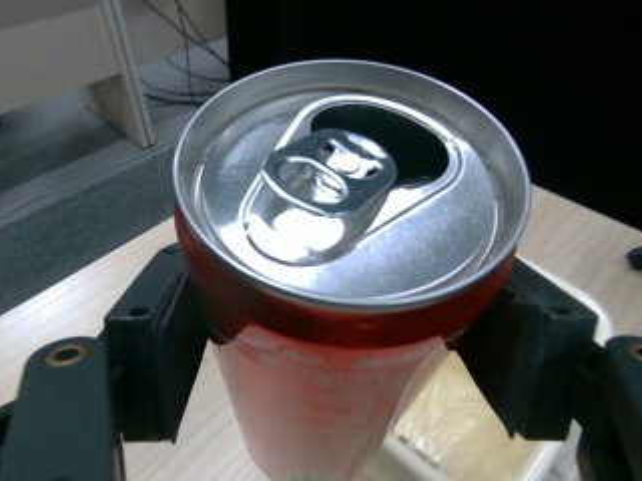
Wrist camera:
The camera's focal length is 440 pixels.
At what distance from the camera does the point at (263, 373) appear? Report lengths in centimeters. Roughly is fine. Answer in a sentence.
The camera depth at the point at (263, 373) is 8 centimeters.
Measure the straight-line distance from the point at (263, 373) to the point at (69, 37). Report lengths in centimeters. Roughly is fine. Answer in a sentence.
Taking depth into account, the point at (263, 373) and the point at (69, 37) are 169 centimeters apart.
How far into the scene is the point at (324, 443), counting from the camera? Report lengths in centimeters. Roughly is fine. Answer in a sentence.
From where the picture was taken, the point at (324, 443) is about 9 centimeters away.
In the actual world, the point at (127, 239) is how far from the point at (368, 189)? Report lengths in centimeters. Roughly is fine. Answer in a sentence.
The point at (127, 239) and the point at (368, 189) sit about 150 centimeters from each other.
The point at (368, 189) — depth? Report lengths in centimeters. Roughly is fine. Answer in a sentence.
The point at (368, 189) appears at a camera distance of 7 centimeters.
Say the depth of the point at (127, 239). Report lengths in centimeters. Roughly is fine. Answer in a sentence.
By my estimate, the point at (127, 239) is 142 centimeters from the camera.
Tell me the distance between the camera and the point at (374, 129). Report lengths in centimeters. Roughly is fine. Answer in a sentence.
The point at (374, 129) has a depth from the camera of 9 centimeters.
